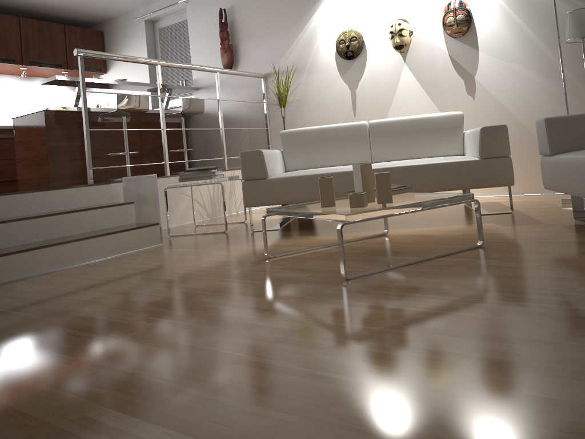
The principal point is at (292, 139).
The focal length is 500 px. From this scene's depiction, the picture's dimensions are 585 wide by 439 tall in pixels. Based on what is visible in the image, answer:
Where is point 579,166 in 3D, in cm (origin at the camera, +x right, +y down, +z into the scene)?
(127, 12, 221)

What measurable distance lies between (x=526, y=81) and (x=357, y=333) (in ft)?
11.3

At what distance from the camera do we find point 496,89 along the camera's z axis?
4.28 metres

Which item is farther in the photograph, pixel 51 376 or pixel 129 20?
pixel 129 20

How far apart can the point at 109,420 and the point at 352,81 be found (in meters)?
4.36

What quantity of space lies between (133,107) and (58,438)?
4333 mm

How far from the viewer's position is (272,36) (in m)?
5.67

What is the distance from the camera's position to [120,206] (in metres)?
3.43

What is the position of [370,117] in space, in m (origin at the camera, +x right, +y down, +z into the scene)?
(0.78, -0.22, 4.98)

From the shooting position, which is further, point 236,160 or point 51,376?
point 236,160

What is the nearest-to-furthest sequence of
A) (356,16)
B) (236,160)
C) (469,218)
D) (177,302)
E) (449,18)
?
(177,302)
(469,218)
(449,18)
(356,16)
(236,160)

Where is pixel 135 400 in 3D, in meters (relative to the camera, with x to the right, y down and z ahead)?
(-0.34, 0.56, 1.08)

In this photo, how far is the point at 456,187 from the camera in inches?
126

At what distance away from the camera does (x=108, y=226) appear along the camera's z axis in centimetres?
334

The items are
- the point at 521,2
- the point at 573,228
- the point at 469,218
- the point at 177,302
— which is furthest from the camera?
the point at 521,2

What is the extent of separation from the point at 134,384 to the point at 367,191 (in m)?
1.39

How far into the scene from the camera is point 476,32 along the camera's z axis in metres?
4.37

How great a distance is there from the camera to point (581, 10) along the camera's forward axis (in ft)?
11.0

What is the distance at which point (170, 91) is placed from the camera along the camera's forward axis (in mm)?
6147

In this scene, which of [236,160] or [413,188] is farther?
[236,160]

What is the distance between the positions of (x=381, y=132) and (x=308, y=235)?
3.89 ft

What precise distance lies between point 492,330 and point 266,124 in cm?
455

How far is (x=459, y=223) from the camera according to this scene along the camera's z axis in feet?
9.97
